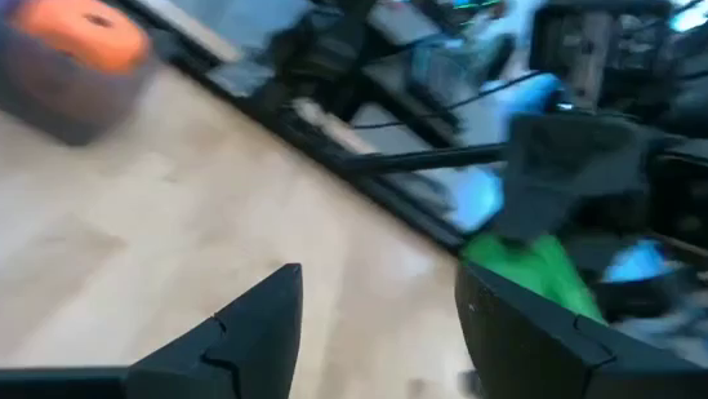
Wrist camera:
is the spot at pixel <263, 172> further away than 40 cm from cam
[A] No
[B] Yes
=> B
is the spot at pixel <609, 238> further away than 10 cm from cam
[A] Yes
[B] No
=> A
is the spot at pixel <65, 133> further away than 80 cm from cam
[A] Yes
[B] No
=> B
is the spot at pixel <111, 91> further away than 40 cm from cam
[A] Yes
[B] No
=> B
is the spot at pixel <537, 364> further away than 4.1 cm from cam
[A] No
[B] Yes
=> B
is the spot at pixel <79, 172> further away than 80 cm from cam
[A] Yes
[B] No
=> B
